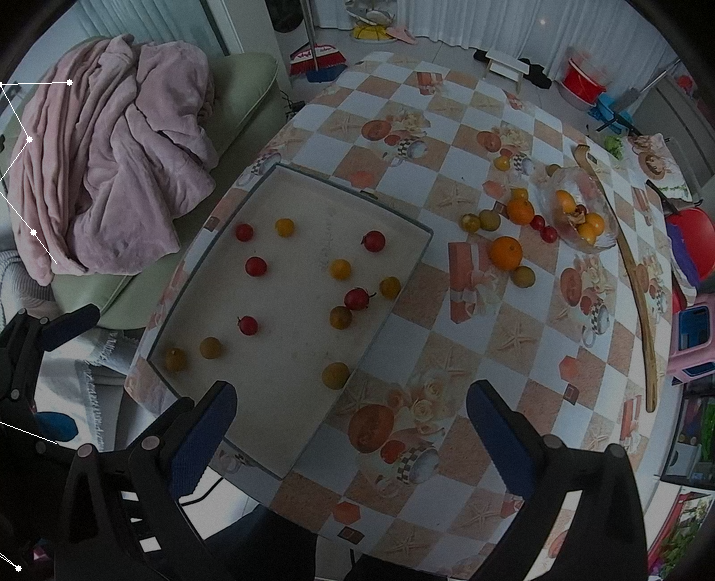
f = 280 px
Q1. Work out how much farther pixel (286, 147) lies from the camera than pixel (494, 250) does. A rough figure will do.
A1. It's 74 millimeters deeper.

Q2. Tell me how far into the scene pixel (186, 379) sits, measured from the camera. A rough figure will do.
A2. 278 millimeters.

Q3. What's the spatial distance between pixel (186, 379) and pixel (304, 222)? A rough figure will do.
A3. Straight line: 236 millimeters.

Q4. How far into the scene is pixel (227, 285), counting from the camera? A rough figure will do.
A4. Estimated at 299 millimeters.

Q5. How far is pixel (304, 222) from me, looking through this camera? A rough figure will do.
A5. The camera is 308 millimeters from pixel (304, 222).

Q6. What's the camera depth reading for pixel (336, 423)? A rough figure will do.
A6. That's 259 millimeters.

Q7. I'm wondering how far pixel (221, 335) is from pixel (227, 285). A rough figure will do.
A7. It comes to 59 millimeters.

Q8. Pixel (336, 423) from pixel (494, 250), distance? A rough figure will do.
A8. About 246 millimeters.

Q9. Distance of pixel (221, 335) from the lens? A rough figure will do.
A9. 286 millimeters from the camera.

